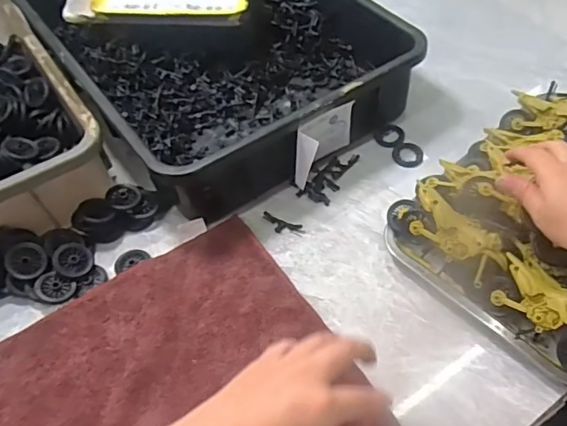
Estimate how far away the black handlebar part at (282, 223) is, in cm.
57.2
